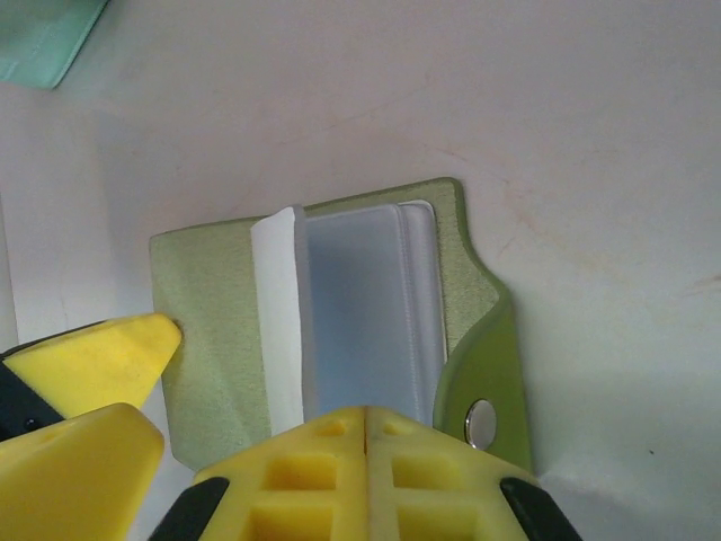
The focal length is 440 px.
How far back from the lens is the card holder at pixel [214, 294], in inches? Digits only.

7.0

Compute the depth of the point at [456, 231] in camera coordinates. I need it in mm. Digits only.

112

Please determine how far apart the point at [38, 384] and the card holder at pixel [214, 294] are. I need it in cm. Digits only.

7.8

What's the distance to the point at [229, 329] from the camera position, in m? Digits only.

0.173

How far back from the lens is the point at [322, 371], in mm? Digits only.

141

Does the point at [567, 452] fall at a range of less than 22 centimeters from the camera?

yes

